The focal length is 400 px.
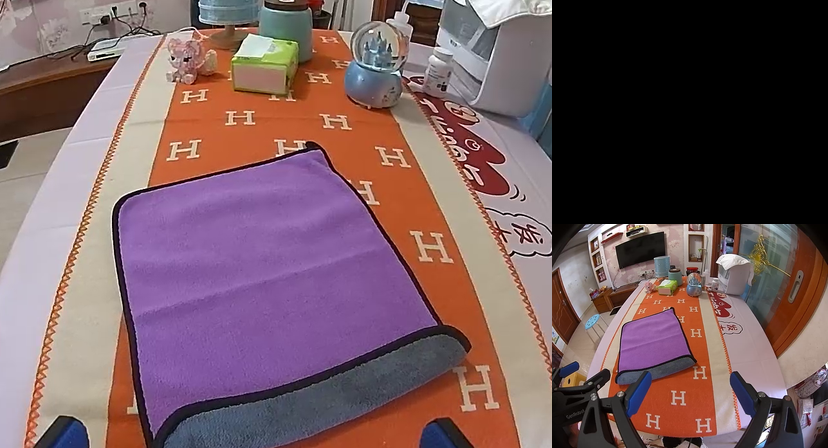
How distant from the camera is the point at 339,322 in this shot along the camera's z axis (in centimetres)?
35.6

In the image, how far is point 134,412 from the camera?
287 mm

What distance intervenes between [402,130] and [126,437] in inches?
23.01

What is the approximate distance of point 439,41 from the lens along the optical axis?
0.78 m

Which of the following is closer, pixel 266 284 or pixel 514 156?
pixel 266 284

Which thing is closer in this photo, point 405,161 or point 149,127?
point 405,161

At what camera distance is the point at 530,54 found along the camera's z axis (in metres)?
0.60

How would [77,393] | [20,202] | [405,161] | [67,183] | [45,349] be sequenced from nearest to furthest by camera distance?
[77,393], [45,349], [67,183], [405,161], [20,202]

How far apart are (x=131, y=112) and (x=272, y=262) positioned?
1.353 feet

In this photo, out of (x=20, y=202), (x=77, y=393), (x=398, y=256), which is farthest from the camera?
(x=20, y=202)

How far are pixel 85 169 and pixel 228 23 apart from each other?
0.49 metres

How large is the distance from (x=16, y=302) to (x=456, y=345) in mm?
451

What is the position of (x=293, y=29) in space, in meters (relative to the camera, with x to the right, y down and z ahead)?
(0.038, -0.390, 0.721)

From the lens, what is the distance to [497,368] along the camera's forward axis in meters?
0.33

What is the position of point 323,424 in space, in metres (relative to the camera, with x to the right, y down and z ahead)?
(0.040, 0.156, 0.283)

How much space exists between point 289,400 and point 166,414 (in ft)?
0.34

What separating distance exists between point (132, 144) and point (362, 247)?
368 mm

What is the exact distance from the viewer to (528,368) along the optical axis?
33.1cm

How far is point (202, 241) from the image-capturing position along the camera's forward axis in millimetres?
419

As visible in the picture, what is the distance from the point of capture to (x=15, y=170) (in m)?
1.77

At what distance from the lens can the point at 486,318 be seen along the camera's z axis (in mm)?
373

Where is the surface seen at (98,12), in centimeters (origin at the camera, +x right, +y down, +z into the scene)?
(-97.1, -129.7, 190.7)

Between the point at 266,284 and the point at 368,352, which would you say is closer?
the point at 368,352
